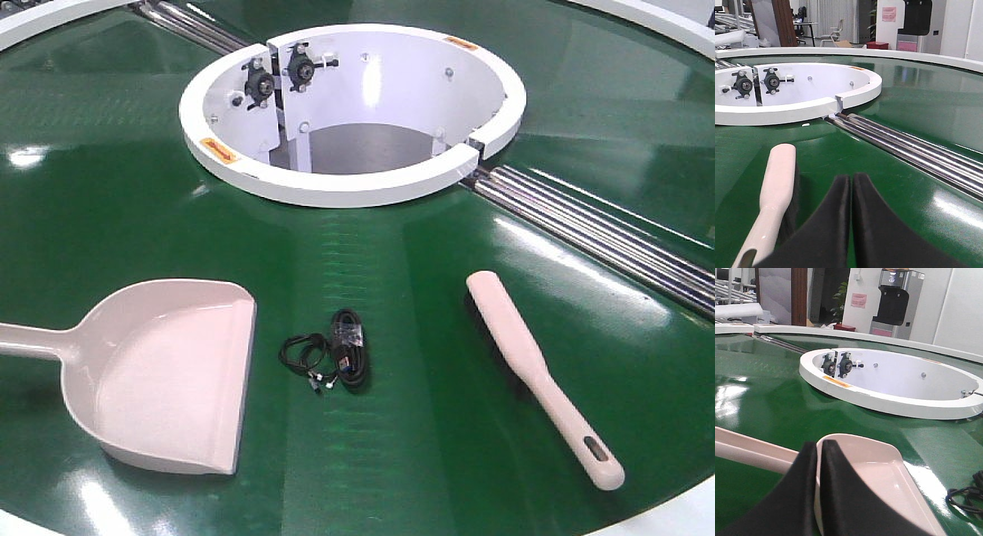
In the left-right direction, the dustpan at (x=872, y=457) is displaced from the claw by 3.4 in right.
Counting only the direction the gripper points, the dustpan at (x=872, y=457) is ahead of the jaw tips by 10.1 in.
